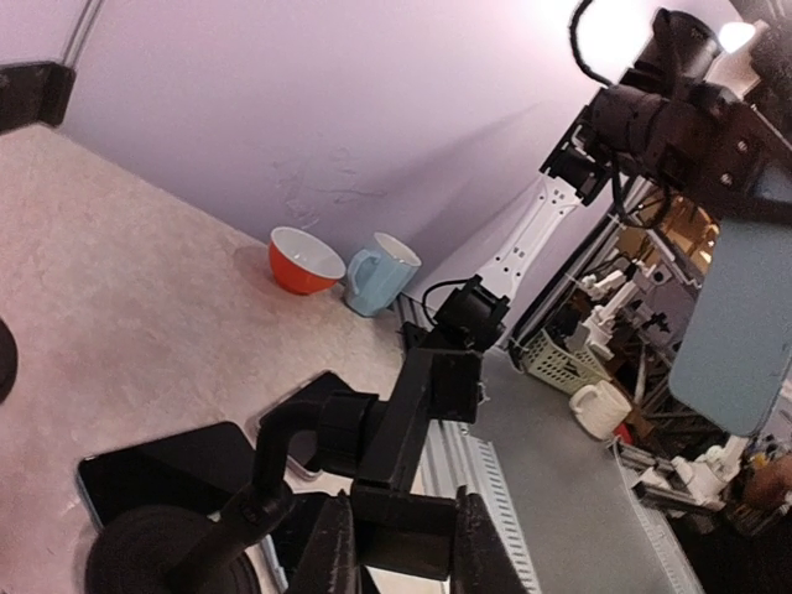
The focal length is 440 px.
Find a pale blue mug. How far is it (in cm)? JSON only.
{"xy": [384, 266], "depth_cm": 60.8}
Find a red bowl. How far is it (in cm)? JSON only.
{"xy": [295, 271], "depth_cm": 55.1}
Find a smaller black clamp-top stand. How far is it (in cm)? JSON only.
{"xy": [155, 550], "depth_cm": 20.2}
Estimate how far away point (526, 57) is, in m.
0.635
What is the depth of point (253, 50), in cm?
59.0
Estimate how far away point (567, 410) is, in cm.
83.0
